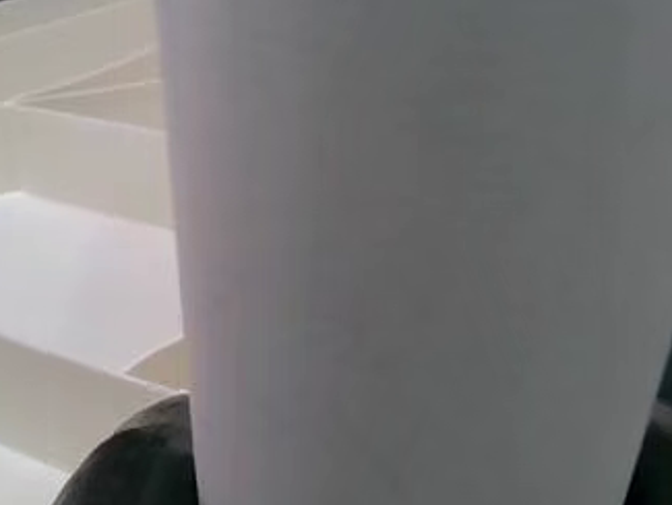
How far off is the spot at pixel (228, 261) from whoever took this picture? I need it in cm. Format: JSON Answer: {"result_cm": 5.6}
How far off is the spot at pixel (267, 278) from whoever took this picture? I need it in cm. Format: JSON Answer: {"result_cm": 5.5}
How far off is the spot at pixel (125, 429) from whoever took this picture? I need it in cm. Format: JSON Answer: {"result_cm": 7.4}
How far off is the spot at pixel (257, 336) from whoever took this picture? I need it in cm. Format: JSON Answer: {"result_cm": 5.6}
How far off is the spot at pixel (391, 123) from whoever took this picture? I need it in cm. Format: JSON Answer: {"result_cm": 5.1}
How far off is the spot at pixel (429, 164) from whoever took this picture? I need it in cm. Format: JSON Answer: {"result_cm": 5.1}
Let me know the depth of the spot at pixel (544, 90). I need it in cm. Format: JSON Answer: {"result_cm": 5.1}
